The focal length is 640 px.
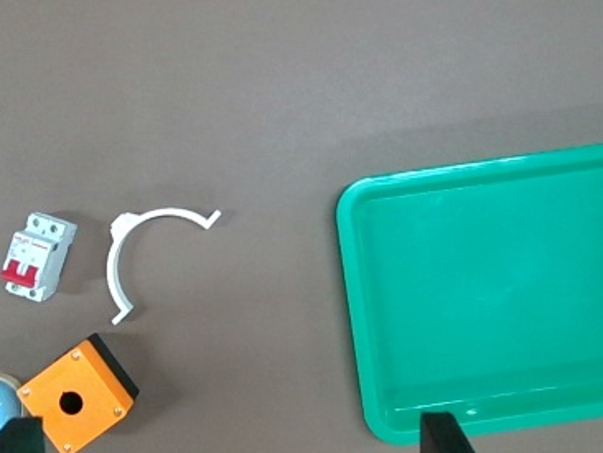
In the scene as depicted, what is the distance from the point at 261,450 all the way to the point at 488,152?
380mm

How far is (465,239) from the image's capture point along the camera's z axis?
0.65 metres

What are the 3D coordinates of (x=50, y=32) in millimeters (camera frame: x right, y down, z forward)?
(-253, -196, 620)

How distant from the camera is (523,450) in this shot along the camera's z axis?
66.9 centimetres

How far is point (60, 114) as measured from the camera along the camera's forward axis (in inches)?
24.67

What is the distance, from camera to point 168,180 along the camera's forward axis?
2.085 ft

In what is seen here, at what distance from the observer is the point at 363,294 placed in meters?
0.63

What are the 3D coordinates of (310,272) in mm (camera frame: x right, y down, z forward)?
(8, 46, 648)

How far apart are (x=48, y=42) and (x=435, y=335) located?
0.49 metres

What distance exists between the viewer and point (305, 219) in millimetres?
644

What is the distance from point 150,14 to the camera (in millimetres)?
622

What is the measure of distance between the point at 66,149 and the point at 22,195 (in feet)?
0.21

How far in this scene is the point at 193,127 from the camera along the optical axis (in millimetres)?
632

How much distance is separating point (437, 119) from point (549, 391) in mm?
298

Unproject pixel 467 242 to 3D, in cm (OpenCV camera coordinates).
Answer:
(16.6, 1.6, 64.9)

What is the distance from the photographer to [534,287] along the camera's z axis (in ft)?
2.15

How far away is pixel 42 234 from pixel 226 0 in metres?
0.29

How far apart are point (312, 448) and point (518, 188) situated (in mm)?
336
